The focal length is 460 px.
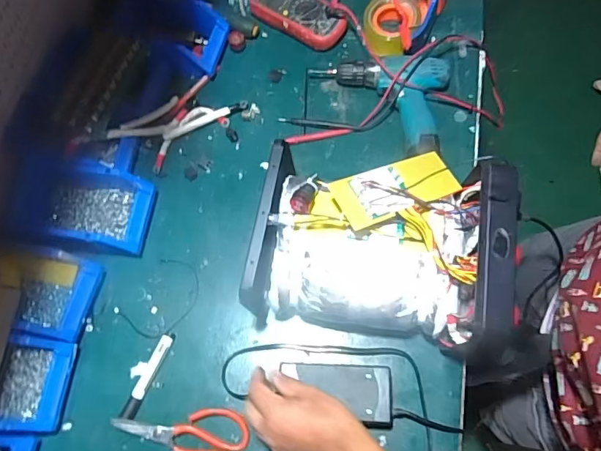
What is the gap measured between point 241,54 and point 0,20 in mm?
370

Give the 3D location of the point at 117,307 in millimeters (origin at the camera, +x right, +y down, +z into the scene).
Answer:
(-273, 122, 689)

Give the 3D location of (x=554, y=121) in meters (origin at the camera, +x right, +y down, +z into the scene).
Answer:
(0.867, -0.356, 1.573)

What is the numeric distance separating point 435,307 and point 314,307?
0.505ft

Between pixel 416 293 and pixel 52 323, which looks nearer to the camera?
pixel 416 293

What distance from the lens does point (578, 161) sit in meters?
1.536

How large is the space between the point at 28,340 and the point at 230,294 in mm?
276

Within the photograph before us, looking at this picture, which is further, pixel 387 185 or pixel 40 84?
pixel 40 84

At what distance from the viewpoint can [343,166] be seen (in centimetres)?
76.6

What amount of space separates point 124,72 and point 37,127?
15.6 cm

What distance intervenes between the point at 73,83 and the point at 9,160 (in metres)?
0.151

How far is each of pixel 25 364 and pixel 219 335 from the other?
0.264m

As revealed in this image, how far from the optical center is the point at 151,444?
2.059ft

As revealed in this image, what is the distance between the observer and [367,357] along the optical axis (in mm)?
655

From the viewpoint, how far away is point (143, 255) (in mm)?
714

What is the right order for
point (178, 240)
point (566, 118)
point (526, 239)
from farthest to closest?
point (566, 118)
point (526, 239)
point (178, 240)

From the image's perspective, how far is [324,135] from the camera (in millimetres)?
777

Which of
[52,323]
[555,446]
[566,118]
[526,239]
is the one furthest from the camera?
[566,118]

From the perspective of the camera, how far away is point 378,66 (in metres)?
0.769

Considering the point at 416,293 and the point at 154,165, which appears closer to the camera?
the point at 416,293

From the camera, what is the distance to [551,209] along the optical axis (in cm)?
150.4

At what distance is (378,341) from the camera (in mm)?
656

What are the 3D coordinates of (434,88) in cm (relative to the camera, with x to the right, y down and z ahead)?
(22.3, -22.7, 76.6)
